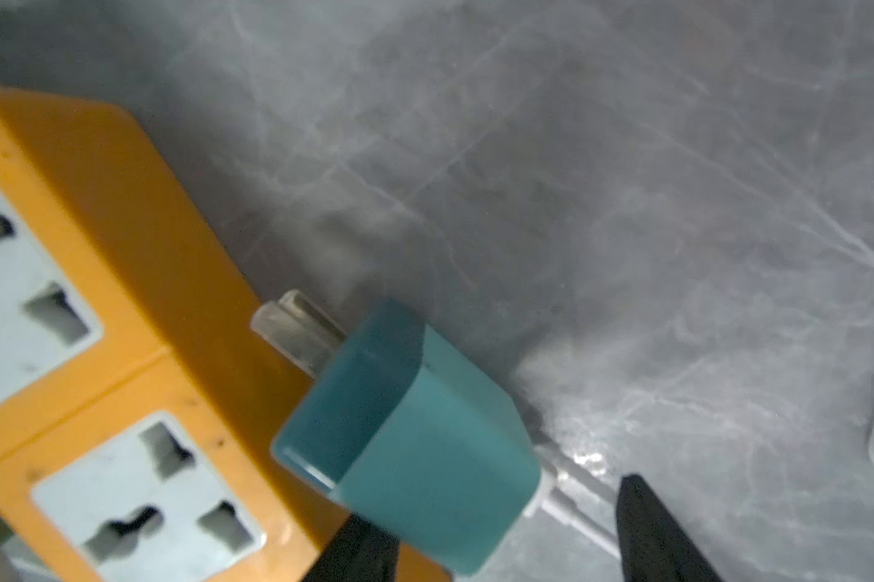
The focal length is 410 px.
If an outpainting tool extended the scene outward past the teal adapter seen at [418, 442], away from the orange power strip seen at [49, 321], which border would grow, right or left?
right
Suppose the teal adapter seen at [418, 442] and the orange power strip seen at [49, 321] trade spots. Would the teal adapter seen at [418, 442] then be the one farther left in the image?
yes
